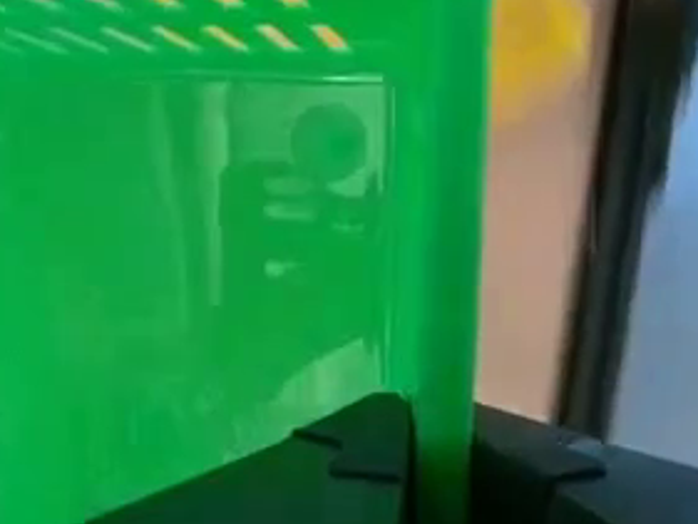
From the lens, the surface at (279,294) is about 0.175 m away.
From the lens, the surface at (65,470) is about 0.193 m away.
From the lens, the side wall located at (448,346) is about 0.076 m away.
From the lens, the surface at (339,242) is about 0.169 m away.
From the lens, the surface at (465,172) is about 0.073 m away.
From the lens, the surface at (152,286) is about 0.181 m away.
